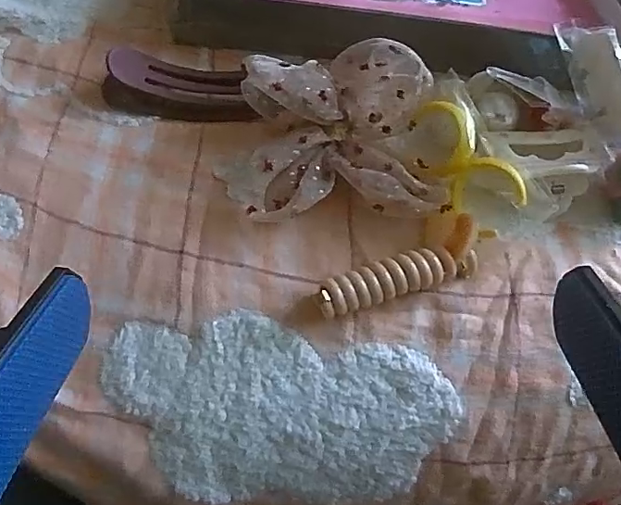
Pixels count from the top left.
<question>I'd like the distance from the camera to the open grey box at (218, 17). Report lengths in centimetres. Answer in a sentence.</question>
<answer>The open grey box at (218, 17) has a depth from the camera of 28.6 cm.</answer>
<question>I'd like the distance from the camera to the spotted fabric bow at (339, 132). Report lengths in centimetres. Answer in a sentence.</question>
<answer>The spotted fabric bow at (339, 132) has a depth from the camera of 26.6 cm.</answer>
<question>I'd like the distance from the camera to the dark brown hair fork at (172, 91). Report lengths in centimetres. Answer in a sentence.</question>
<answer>The dark brown hair fork at (172, 91) has a depth from the camera of 27.7 cm.</answer>
